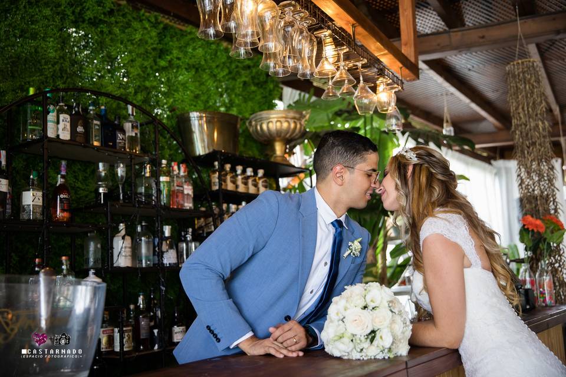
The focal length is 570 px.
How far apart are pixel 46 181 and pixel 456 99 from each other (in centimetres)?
669

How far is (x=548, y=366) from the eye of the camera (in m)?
1.81

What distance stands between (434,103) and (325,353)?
7125mm

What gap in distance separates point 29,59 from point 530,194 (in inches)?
151

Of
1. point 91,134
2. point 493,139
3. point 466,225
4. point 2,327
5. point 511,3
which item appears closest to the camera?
point 2,327

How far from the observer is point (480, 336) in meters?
1.82

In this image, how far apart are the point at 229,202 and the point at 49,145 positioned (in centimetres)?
162

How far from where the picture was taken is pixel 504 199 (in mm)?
11953

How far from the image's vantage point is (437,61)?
639 cm

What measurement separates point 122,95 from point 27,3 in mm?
756

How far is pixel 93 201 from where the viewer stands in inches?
133

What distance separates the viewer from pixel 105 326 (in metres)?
3.04

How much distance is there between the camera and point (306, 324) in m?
2.13

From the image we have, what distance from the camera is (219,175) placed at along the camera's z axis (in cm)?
384

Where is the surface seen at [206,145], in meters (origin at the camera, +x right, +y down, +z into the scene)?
(-0.52, -0.29, 3.89)

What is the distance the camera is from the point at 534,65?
15.5ft

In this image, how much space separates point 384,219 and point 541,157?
53.8 inches

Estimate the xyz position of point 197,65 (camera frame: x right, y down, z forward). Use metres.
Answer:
(-0.65, -0.94, 4.31)

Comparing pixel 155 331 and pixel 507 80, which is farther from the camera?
pixel 507 80

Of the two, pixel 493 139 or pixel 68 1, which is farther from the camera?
pixel 493 139

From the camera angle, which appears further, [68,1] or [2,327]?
[68,1]

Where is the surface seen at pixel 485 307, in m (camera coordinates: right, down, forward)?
(0.66, 0.39, 1.85)

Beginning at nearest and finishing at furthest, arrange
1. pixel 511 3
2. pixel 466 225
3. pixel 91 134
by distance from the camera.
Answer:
pixel 466 225
pixel 91 134
pixel 511 3
